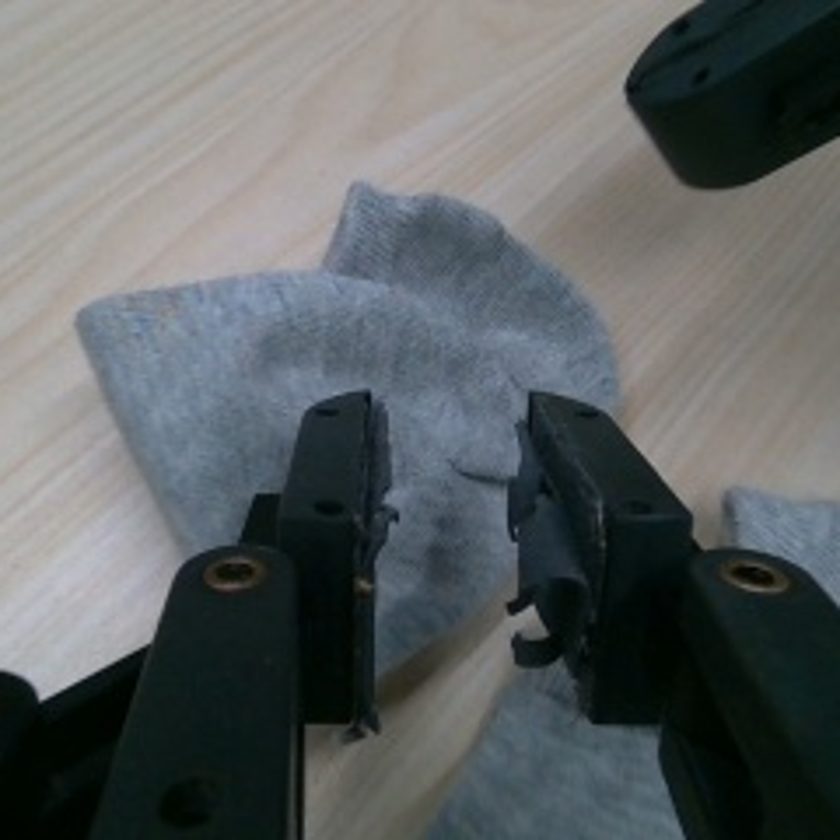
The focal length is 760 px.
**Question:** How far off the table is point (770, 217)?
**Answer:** 0.000 m.

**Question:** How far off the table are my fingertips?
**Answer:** 0.030 m.

